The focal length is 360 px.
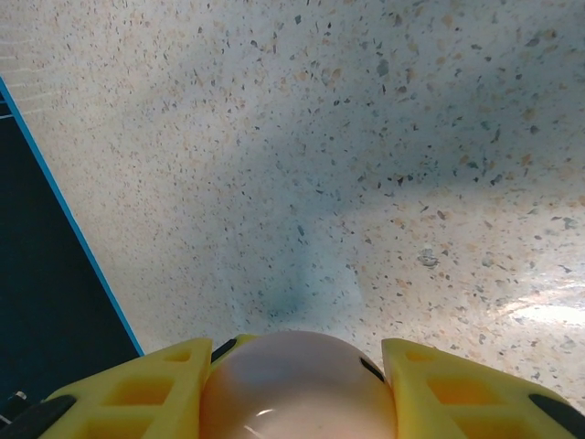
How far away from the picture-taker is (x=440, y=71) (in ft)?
0.354

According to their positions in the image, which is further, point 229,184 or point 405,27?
point 229,184

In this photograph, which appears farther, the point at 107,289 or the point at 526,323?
the point at 107,289

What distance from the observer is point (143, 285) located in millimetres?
377

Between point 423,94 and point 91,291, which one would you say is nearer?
point 423,94

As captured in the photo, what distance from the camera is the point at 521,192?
10.7 cm

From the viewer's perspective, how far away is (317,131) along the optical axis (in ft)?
0.483

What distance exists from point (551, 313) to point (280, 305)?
140mm

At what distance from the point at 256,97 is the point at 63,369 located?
0.532 meters

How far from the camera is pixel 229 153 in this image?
0.191 metres

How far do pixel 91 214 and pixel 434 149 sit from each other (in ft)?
1.272

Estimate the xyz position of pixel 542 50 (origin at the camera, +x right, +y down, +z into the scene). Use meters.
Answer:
(0.063, -0.044, 0.090)

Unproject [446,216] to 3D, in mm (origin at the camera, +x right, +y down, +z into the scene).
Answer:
(54, -2, 125)

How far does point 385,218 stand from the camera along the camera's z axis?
0.143m

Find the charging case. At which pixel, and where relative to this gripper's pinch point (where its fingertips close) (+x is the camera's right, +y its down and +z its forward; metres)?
(297, 389), offset (-0.001, 0.000, -0.018)

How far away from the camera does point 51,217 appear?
0.503m

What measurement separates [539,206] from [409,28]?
0.066 metres

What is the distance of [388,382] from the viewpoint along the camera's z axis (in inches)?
3.45
